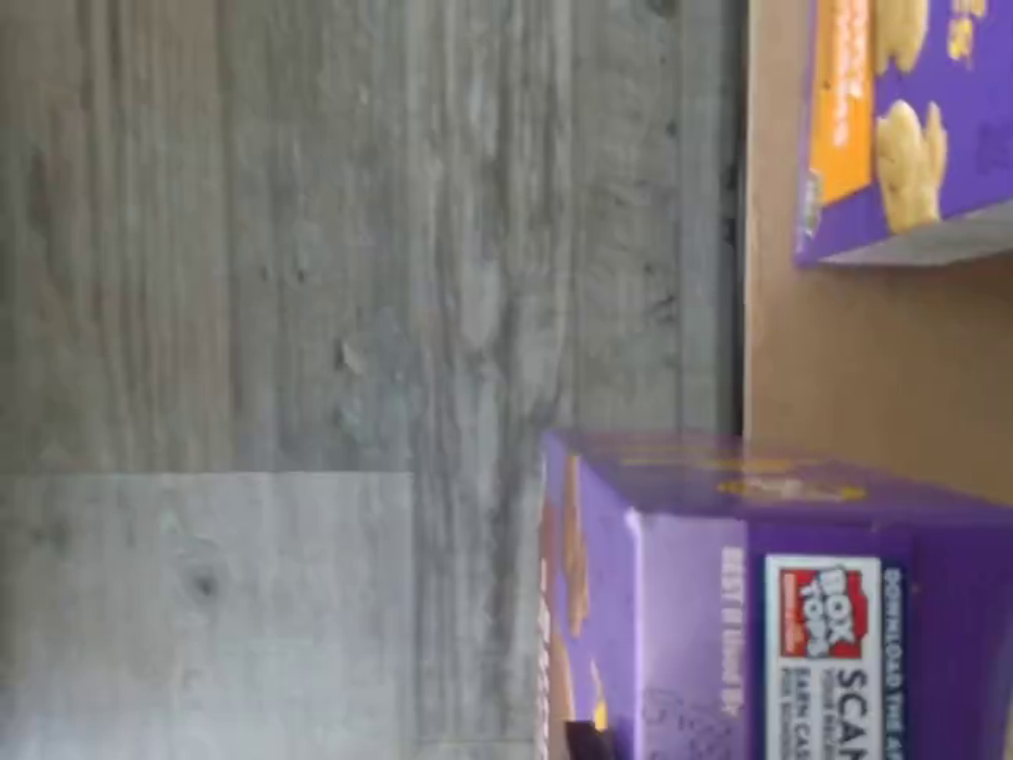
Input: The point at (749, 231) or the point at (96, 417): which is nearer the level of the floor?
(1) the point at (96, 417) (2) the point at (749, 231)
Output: (1) the point at (96, 417)
